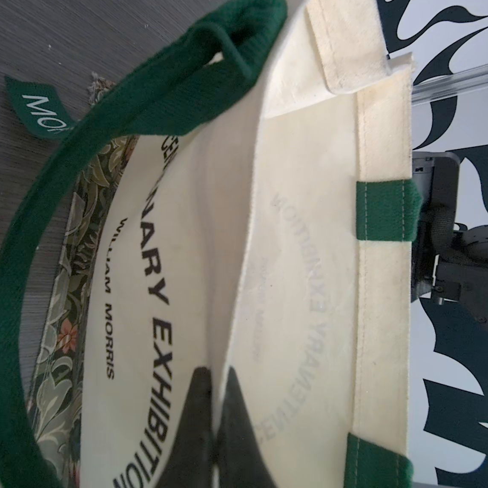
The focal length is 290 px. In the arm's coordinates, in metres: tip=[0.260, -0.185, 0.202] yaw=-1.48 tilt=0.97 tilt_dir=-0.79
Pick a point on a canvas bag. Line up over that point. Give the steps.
Canvas bag: at (302, 199)
Spot straight below the gripper: (134, 359)
Error right in the image: about 0.146 m
Error up in the image: about 0.080 m
Image right, in the arm's axes = (cos(yaw), sin(yaw)) = (cos(-1.48), sin(-1.48)) = (0.091, -0.996)
Image up, in the arm's axes = (-sin(yaw), cos(yaw)) = (0.996, 0.091)
Move = error right * image right + error up * image up = 0.146 * (0.091, -0.996) + 0.080 * (0.996, 0.091) = (0.093, -0.138) m
Target = tip + move = (0.260, -0.185) + (0.093, -0.138) = (0.353, -0.323) m
Distance to move = sqrt(0.093^2 + (-0.138)^2) = 0.166 m
Already lined up (within 0.02 m)? 0.166 >= 0.02, so no
